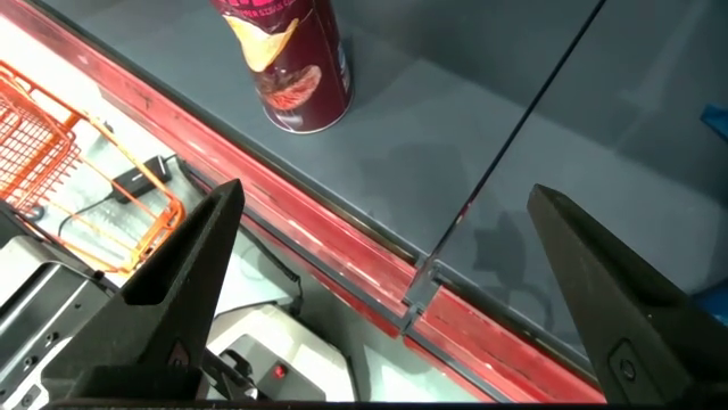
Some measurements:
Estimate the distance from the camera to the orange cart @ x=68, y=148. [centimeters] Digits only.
85.9
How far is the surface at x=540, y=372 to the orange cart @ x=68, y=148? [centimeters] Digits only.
102.8
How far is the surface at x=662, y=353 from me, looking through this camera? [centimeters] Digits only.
6.8
